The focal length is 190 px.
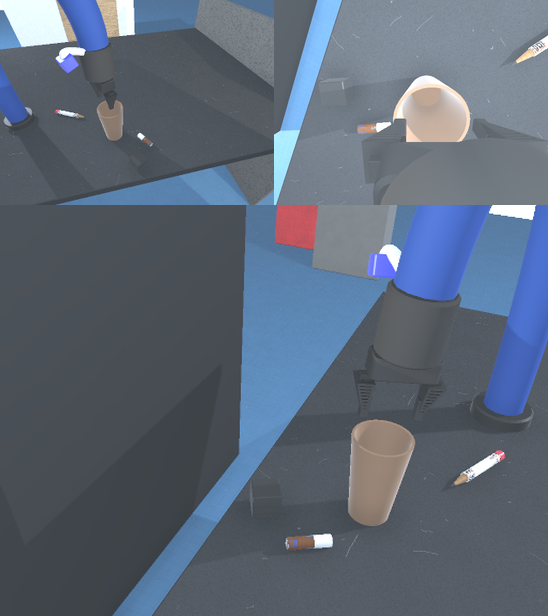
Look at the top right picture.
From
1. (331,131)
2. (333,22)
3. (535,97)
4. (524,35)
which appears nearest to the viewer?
(524,35)

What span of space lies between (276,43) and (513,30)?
2.538 feet

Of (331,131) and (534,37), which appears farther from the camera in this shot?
(331,131)

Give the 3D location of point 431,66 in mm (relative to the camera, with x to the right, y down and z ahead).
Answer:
(29, -51, 261)

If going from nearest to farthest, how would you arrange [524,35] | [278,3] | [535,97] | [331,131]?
[524,35] → [535,97] → [331,131] → [278,3]

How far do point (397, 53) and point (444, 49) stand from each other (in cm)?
6.4

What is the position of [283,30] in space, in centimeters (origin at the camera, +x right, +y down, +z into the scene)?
(-47.1, -26.6, 68.3)

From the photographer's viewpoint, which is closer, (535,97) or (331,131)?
(535,97)

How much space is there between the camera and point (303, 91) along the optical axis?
91.8cm

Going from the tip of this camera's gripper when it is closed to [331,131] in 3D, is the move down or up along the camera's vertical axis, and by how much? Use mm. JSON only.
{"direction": "down", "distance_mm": 29}

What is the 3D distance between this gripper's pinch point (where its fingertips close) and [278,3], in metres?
0.74

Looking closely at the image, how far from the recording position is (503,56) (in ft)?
0.83

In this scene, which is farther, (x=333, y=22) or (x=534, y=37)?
(x=333, y=22)

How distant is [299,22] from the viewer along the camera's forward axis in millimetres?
752

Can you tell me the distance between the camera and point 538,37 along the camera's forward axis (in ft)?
0.80

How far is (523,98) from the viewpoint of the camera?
0.27m

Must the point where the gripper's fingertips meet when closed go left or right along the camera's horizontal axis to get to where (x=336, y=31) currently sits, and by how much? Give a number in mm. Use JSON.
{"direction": "left", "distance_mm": 123}

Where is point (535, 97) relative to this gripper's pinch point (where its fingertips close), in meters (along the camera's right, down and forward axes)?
(0.159, -0.024, 0.127)

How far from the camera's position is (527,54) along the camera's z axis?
0.793 feet

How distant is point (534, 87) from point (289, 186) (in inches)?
17.22

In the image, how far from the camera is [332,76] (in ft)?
0.89

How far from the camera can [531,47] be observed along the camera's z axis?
242 mm

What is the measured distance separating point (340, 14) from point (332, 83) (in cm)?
9.3

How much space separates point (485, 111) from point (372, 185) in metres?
0.23

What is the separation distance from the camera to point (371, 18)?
0.24 m

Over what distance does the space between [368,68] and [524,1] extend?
221 millimetres

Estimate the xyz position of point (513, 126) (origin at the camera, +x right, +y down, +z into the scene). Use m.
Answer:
(0.157, 0.036, 0.284)
